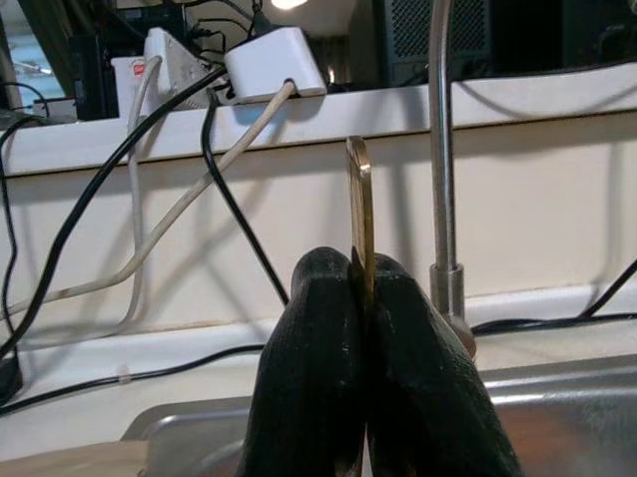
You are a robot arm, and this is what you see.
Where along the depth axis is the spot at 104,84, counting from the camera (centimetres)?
38.6 centimetres
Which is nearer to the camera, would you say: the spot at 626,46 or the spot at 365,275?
the spot at 365,275
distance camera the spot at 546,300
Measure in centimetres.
39.5 centimetres
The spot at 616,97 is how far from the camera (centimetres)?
33.2 centimetres
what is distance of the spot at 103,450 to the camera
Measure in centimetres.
27.2 centimetres
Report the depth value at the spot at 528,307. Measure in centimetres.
39.3 centimetres
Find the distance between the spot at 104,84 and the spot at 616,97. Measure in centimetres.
46.6 centimetres
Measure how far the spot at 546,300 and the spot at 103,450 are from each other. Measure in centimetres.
40.2 centimetres
